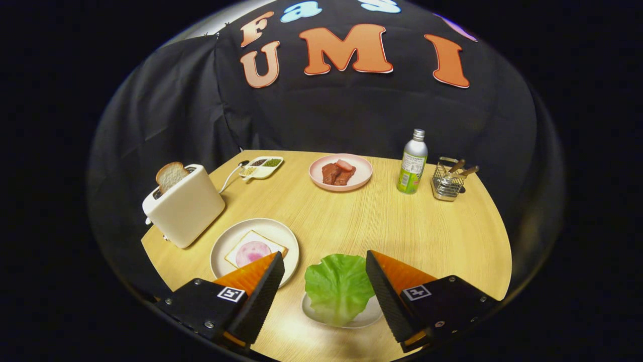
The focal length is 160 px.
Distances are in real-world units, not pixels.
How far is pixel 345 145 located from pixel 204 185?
0.587 metres

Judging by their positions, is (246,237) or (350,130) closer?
(246,237)

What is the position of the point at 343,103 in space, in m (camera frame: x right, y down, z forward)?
(0.071, -0.385, 0.581)

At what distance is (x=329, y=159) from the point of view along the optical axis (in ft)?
1.896

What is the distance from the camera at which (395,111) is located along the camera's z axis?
0.515m

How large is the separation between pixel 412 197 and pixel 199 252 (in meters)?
0.570

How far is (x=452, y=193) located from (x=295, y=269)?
0.414m

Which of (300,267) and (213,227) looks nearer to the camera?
(300,267)

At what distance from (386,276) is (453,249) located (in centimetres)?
28.5

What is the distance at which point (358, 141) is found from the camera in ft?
2.204

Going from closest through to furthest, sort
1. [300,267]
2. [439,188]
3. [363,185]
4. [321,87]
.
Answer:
[300,267], [439,188], [363,185], [321,87]

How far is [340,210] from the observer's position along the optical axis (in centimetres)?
38.9

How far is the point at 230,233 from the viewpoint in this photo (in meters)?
0.315

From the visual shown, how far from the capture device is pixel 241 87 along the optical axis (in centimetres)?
72.8

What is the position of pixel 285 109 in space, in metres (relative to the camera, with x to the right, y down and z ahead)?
(-0.208, -0.449, 0.730)

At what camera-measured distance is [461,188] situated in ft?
1.220

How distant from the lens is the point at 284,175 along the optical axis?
0.551m
